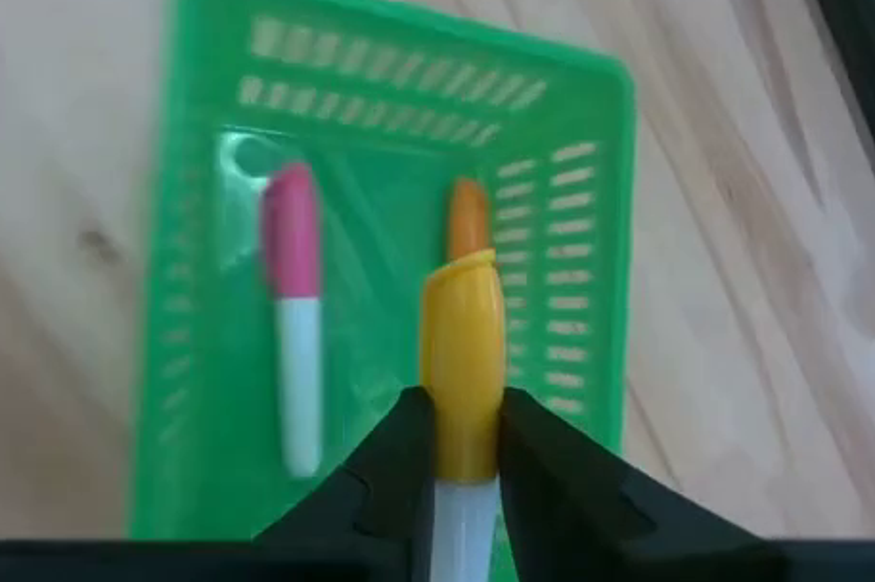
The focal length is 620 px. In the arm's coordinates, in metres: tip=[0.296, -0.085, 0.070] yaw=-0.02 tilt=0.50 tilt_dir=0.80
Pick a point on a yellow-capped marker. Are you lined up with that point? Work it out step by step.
Yellow-capped marker: at (462, 368)
Spot straight below the gripper: (344, 364)
Offset right in the image ≈ -0.005 m (measured parallel to the ground, though from here the point appears right of the landing spot)
Offset up in the image ≈ 0.008 m
Image right, in the arm's axes = (cos(yaw), sin(yaw)) = (cos(-0.02), sin(-0.02)) = (1.000, -0.020)
Image up, in the arm's axes = (-sin(yaw), cos(yaw)) = (0.020, 1.000)
Move = offset right × image right + offset up × image up = -0.005 × (1.000, -0.020) + 0.008 × (0.020, 1.000) = (-0.005, 0.008) m
Goal = tip + move = (0.296, -0.085) + (-0.005, 0.008) = (0.291, -0.077) m
Length of the move = √((-0.005)² + 0.008²) = 0.009 m
Lined up (within 0.02 m)? 0.009 < 0.02, so yes
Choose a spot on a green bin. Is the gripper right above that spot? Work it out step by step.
Green bin: at (385, 244)
Spot straight below the gripper: (344, 364)
Offset right in the image ≈ 0.014 m
Offset up in the image ≈ 0.036 m
Image right, in the arm's axes = (cos(yaw), sin(yaw)) = (cos(-0.02), sin(-0.02)) = (1.000, -0.020)
Image up, in the arm's axes = (-sin(yaw), cos(yaw)) = (0.020, 1.000)
Move = offset right × image right + offset up × image up = 0.014 × (1.000, -0.020) + 0.036 × (0.020, 1.000) = (0.015, 0.036) m
Goal = tip + move = (0.296, -0.085) + (0.015, 0.036) = (0.311, -0.049) m
Length of the move = √(0.015² + 0.036²) = 0.039 m
Lined up (within 0.02 m)? 0.039 ≥ 0.02, so no
